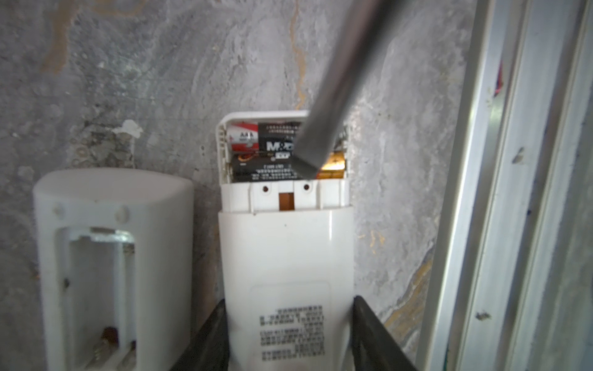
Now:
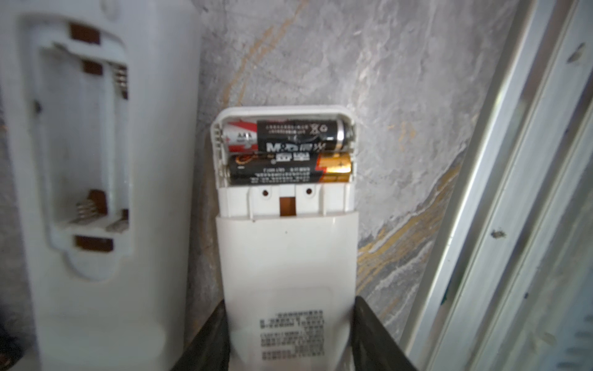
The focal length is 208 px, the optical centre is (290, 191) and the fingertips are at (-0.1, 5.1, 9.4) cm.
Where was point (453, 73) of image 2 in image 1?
[410, 187]
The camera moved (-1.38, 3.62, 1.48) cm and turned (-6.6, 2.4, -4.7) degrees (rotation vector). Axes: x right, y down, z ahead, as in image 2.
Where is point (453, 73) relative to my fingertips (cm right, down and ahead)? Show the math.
Match in image 1: (410, 187)
Lens distortion: small
With the camera's turn undone = (410, 187) rotated by (6.6, -2.4, 4.7) degrees = (400, 173)
Disparity in y = 173 - 73 = 100 px
Pixels from centre = 173 - 191 = -18 px
Depth = (focal length × move down - pixels from centre × move ahead) / disparity = (208 × 3.62 - (-18) × 1.48) / 100 = (752.96 - (-26.64)) / 100 = 779.6 / 100 = 7.8 cm
Right of the camera ≈ 6.1 cm
Down from the camera ≈ -4.1 cm
From the fingertips = (right, down, depth) - fingertips = (6.1, -4.1, 7.8) - (-0.1, 5.1, 9.4) = (6.2, -9.2, -1.6) cm
Between the fingers? no
